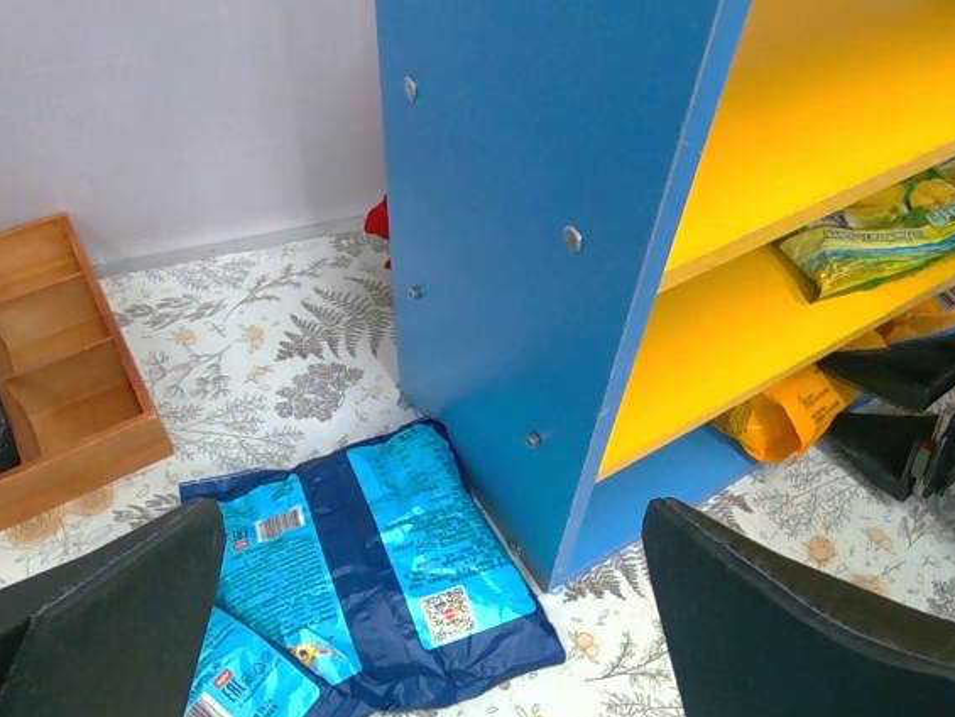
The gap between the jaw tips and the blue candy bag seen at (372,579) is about 30 cm.
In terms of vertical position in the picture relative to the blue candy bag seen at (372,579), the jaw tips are further up.
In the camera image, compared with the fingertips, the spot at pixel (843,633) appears lower.
